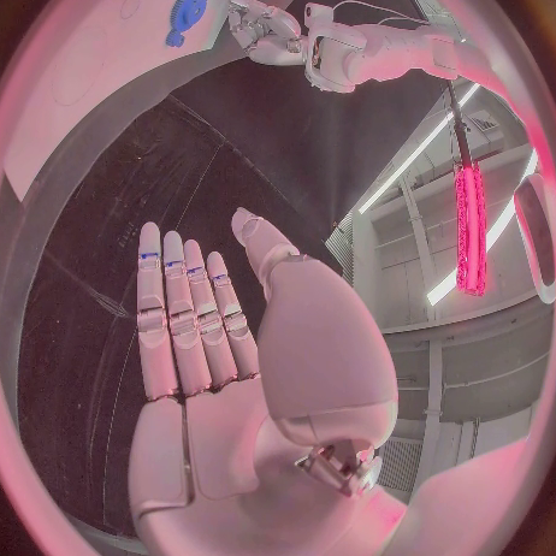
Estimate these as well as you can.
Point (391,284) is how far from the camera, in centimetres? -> ~230.4 cm
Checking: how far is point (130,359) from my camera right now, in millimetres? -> ~463 mm
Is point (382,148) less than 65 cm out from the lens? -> No
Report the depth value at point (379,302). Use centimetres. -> ~233.6 cm
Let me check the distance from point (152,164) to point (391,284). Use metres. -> ~3.046 m
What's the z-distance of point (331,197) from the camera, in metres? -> ~1.157 m
